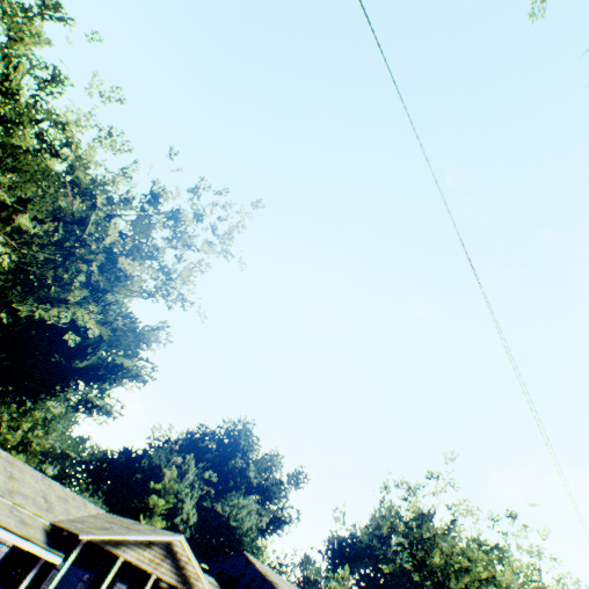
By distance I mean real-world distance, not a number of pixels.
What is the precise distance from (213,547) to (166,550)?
3696 cm

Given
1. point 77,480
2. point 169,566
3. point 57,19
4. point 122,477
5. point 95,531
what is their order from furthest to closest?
point 77,480 > point 122,477 > point 169,566 > point 95,531 > point 57,19

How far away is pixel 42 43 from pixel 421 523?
4170 centimetres

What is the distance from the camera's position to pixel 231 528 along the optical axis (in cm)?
4941

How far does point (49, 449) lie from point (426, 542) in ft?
263

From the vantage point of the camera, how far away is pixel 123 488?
54.9 m

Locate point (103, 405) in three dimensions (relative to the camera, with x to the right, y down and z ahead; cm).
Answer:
(-2540, 1507, 5128)

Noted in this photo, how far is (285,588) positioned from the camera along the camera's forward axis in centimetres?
3866

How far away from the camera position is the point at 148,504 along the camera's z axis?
44.8 m

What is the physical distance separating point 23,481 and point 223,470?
123 feet

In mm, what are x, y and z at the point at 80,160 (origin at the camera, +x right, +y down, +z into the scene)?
(-9265, -5802, 17187)

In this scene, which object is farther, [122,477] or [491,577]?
[122,477]

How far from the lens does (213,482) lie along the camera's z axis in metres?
56.1

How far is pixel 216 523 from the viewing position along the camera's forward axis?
5063 centimetres

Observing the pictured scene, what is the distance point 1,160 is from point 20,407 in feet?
153

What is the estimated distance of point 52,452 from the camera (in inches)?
2997

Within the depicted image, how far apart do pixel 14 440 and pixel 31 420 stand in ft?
15.2

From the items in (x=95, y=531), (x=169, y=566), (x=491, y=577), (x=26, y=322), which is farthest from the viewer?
(x=26, y=322)

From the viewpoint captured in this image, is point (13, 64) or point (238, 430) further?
point (238, 430)

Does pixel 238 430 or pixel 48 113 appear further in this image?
pixel 238 430

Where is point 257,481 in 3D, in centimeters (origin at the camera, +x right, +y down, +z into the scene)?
(-561, 3015, 5881)

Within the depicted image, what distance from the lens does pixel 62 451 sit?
258 feet

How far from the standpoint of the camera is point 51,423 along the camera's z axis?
7824 cm
